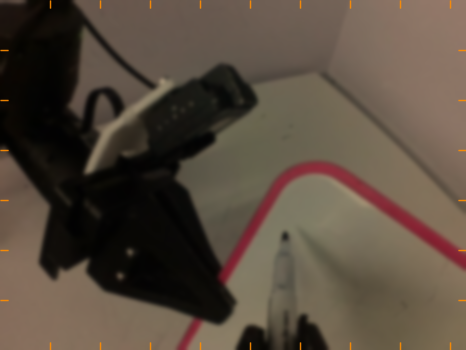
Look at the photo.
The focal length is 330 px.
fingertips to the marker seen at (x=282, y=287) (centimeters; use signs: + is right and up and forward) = -0.1, +0.4, +1.8
